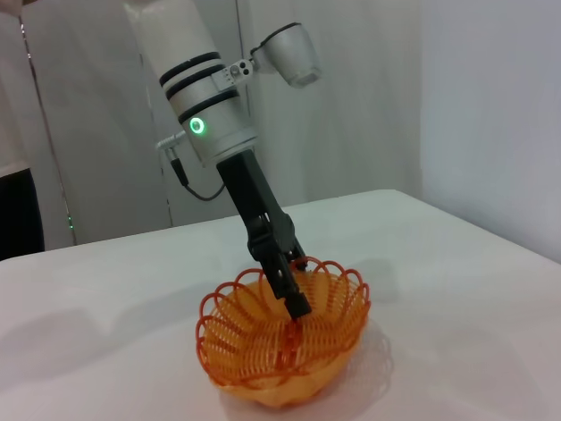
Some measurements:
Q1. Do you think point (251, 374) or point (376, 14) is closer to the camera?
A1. point (251, 374)

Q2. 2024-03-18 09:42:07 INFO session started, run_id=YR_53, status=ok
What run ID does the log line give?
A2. The run ID in the log line is YR_53.

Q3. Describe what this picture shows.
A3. A white and black robot arm reaches down into an orange basket with a looped rim on a white surface.

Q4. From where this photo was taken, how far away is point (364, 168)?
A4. 1343mm

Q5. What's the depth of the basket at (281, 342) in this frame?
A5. 469mm

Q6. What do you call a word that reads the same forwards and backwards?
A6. A palindrome

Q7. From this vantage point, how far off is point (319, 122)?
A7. 1553mm

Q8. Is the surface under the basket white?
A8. Yes, it is white.

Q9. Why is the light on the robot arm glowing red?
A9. The light on the arm is actually glowing green, not red.

